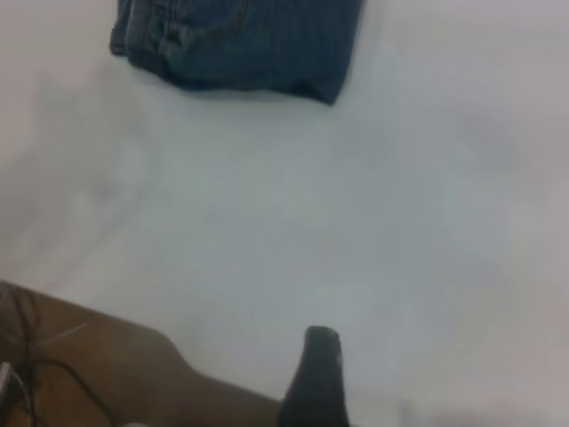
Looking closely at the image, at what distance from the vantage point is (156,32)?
596 mm

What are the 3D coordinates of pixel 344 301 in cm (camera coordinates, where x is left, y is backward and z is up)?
(-6.2, -51.6, -7.9)

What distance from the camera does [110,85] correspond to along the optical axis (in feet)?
2.066

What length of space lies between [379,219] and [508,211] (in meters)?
0.118

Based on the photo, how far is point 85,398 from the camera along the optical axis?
52.8 cm

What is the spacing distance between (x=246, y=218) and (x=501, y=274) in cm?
24.9

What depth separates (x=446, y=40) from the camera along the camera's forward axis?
56.0cm

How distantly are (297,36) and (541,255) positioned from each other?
317mm

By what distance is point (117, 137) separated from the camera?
2.006 ft

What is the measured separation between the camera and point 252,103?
1.933ft

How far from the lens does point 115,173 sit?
23.67 inches

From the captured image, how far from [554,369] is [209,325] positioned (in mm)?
313

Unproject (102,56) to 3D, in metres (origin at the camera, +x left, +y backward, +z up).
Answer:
(0.208, -0.642, 0.190)

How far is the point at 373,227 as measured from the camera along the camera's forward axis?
52.8 centimetres

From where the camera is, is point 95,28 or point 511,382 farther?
point 95,28

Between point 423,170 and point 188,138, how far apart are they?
0.252 m

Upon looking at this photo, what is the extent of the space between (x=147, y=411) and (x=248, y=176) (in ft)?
0.820

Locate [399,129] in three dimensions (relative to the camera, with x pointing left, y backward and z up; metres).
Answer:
(-0.121, -0.547, 0.090)

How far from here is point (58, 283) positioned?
0.581 metres
